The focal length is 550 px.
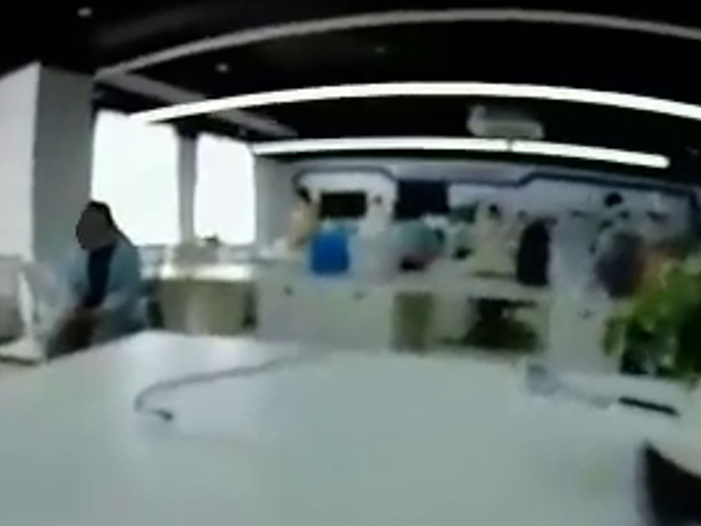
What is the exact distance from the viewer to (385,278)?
330.5 cm

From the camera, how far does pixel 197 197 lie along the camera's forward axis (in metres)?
5.333

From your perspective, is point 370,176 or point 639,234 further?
point 370,176

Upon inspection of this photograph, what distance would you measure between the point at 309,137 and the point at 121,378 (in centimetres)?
474.8

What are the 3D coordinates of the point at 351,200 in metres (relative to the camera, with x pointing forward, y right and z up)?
(5.172, 0.013, 0.591)

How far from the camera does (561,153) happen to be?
16.977ft

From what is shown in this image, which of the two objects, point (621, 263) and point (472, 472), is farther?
point (621, 263)

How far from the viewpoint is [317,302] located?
2934 mm

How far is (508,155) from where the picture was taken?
524.8 cm

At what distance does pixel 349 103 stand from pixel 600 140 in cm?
252.3

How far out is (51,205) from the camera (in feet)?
11.896

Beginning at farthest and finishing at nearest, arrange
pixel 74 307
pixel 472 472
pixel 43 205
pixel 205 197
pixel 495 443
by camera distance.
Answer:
pixel 205 197 > pixel 43 205 > pixel 74 307 > pixel 495 443 > pixel 472 472

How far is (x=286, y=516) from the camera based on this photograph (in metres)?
0.463

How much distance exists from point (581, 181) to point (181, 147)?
3907 mm

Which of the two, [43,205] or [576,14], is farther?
[43,205]

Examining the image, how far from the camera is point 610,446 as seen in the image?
64.1 centimetres

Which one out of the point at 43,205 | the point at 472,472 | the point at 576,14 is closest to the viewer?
the point at 472,472

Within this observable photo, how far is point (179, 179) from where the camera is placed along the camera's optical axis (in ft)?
17.521

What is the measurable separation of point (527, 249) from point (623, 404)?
2588 mm

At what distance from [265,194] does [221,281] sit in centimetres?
222.6

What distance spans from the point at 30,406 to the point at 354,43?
3.784 m

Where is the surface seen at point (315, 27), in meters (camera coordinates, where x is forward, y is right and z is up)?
(3.594, -0.233, 1.650)

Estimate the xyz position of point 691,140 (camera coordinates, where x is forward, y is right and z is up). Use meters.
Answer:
(4.815, 3.430, 1.434)
